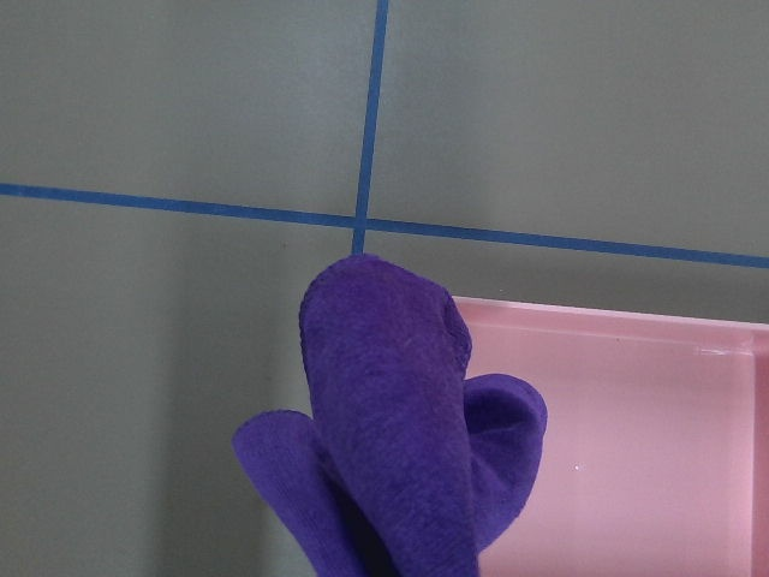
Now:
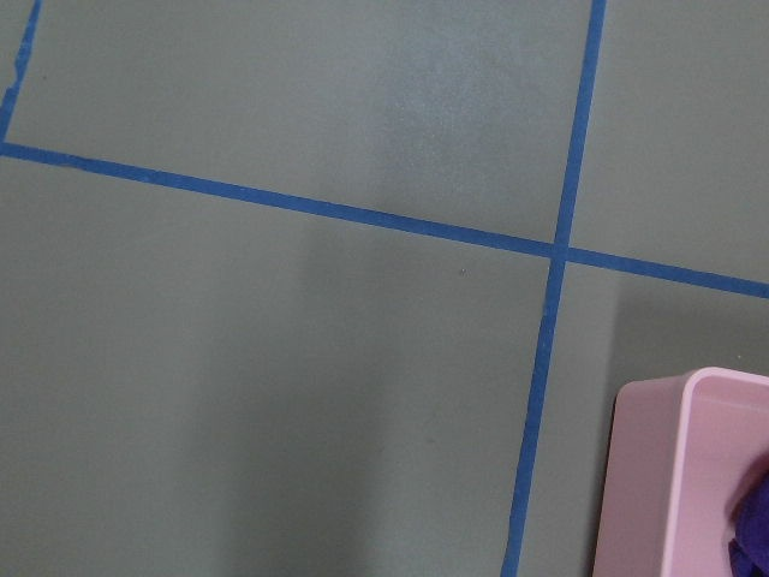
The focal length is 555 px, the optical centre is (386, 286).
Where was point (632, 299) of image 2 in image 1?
[417, 254]
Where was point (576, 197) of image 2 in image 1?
[369, 179]
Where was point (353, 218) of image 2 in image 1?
[194, 210]
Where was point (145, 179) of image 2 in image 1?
[20, 194]
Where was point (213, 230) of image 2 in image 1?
[79, 230]
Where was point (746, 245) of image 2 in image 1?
[502, 205]
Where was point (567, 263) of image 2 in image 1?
[367, 231]
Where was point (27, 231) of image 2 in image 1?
out of view
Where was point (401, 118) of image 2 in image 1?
[227, 126]
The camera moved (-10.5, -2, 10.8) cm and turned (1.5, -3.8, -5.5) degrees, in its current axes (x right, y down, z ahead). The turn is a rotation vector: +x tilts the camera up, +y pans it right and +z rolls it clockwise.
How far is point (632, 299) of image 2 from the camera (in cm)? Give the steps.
Same point in image 1: (417, 254)
Lens distortion: small
Corrected for the turn = (417, 254) rotated by (-1.5, 3.8, 5.5) degrees = (456, 273)
Disparity in x = 456 - 632 = -176 px
Pixels from centre = 456 - 386 = 70 px
Depth = (focal length × move right - pixels from centre × move ahead) / disparity = (555 × (-10.5) - 70 × 10.8) / (-176) = (-5827.5 - 756) / (-176) = -6583.5 / (-176) = 37.4 cm
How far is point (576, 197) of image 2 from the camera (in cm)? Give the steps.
Same point in image 1: (369, 179)
Lens distortion: small
Corrected for the turn = (369, 179) rotated by (-1.5, 3.8, 5.5) degrees = (415, 195)
Disparity in x = 415 - 576 = -161 px
Pixels from centre = 415 - 386 = 29 px
Depth = (focal length × move right - pixels from centre × move ahead) / disparity = (555 × (-10.5) - 29 × 10.8) / (-161) = (-5827.5 - 313.2) / (-161) = -6140.7 / (-161) = 38.1 cm
